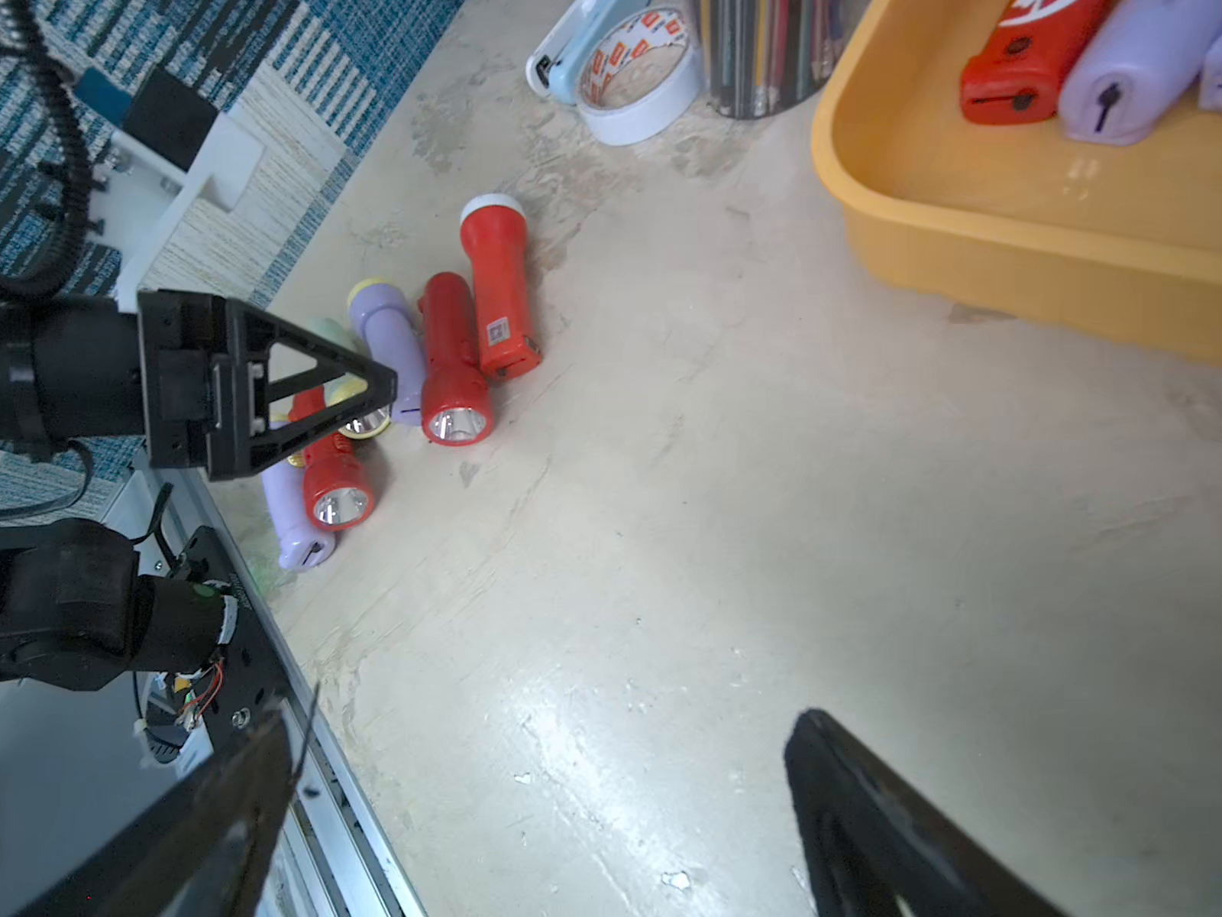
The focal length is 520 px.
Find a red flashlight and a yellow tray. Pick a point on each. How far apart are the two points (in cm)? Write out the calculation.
Red flashlight: at (492, 221), depth ~ 35.2 cm
Yellow tray: at (1128, 243), depth ~ 14.8 cm
Gap in the image plane ~ 22.3 cm
Depth gap = 35.2 - 14.8 = 20.4 cm
Straight-line distance = sqrt(gap in the image plane**2 + depth gap**2) = sqrt(22.3**2 + 20.4**2) = 30.2 cm
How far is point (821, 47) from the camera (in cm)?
28.7
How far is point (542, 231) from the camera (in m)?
0.386
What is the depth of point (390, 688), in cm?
32.0
